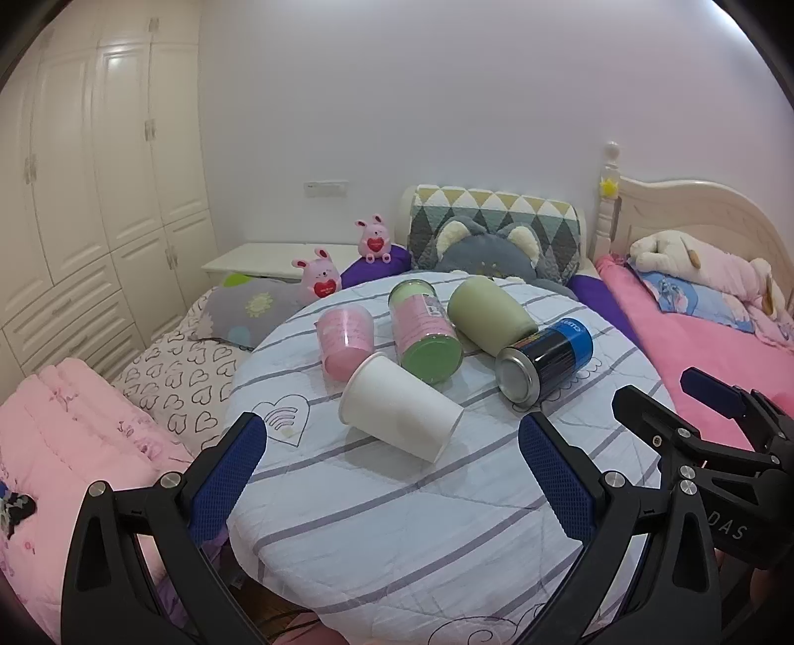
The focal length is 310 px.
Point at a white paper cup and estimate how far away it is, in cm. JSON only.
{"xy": [399, 406], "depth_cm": 22.8}
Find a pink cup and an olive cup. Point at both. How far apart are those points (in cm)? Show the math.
Pink cup: at (346, 340), depth ≈ 31.0 cm
Olive cup: at (489, 315), depth ≈ 34.1 cm
Gap in the image plane ≈ 16.2 cm
Depth gap = 34.1 - 31.0 = 3.1 cm
Total distance = √(gap in the image plane² + depth gap²) = √(16.2² + 3.1²) = 16.5 cm
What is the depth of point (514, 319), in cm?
32.4
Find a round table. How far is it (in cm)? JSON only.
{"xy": [397, 520], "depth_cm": 19.4}
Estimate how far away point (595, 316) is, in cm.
42.8
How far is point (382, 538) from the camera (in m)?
0.18
